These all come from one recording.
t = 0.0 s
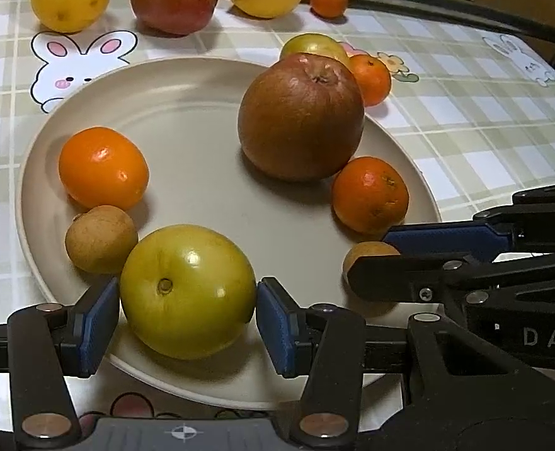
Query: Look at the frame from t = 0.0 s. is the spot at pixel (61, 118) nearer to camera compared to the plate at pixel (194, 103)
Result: yep
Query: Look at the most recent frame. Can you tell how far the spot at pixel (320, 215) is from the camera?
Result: 22 cm
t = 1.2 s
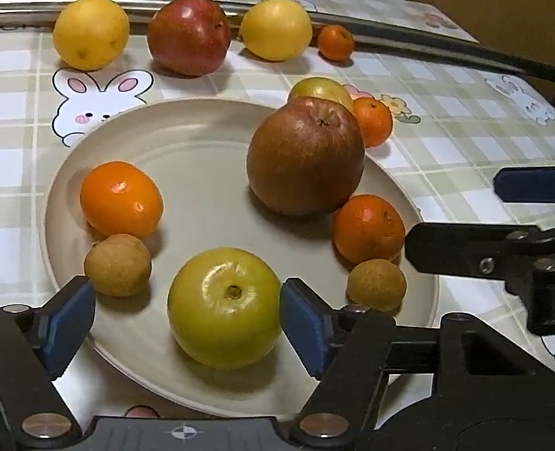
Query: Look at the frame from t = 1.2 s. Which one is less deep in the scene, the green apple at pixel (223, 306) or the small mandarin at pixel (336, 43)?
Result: the green apple
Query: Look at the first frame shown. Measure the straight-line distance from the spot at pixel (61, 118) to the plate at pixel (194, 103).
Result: 8 cm
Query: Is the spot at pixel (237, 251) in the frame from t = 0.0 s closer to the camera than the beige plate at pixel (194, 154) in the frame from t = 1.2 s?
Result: yep
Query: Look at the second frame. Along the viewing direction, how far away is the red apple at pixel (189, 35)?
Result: 29 cm
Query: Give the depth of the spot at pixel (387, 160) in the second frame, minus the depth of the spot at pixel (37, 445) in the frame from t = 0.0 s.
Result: 27 cm
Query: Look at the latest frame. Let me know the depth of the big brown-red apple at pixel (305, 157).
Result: 22 cm
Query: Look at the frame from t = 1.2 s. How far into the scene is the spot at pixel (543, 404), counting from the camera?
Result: 7 cm
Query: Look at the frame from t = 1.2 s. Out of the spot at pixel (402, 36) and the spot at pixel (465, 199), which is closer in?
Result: the spot at pixel (465, 199)
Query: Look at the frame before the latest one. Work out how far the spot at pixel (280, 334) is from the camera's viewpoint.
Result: 11 cm
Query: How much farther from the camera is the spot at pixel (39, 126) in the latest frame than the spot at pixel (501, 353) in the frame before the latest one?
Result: 17 cm
